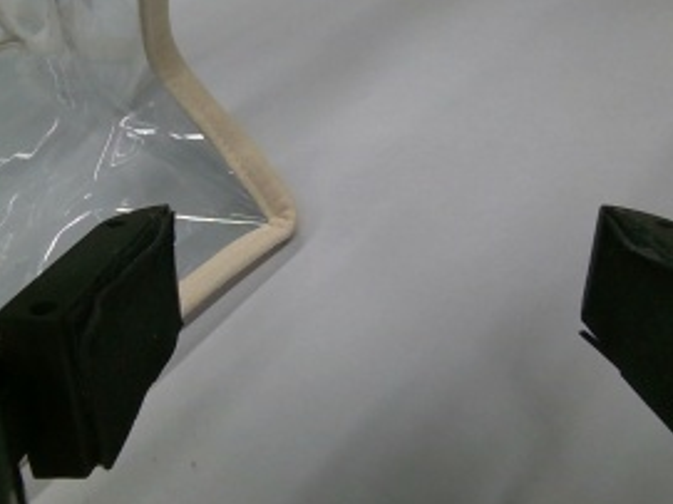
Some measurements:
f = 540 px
which one closer to camera, pixel column 515, row 33 or pixel column 95, row 182?
Answer: pixel column 95, row 182
Which has the larger depth value, pixel column 301, row 366 or pixel column 108, row 324?
Answer: pixel column 301, row 366
Let me check the distance from pixel column 515, row 33 to pixel column 592, row 152. A rough figure will do.
Answer: 87 mm
What's the depth of pixel column 592, row 152 in this frame? A rough figure will do.
Answer: 186 mm
what's the real distance pixel column 301, row 366 to pixel column 108, row 324
A rough figure will do.
Answer: 77 mm
What's the depth to pixel column 391, row 301? A rough figure will do.
Answer: 156 mm
Report the depth value at pixel column 423, row 80. A rough figure will do.
Answer: 226 mm
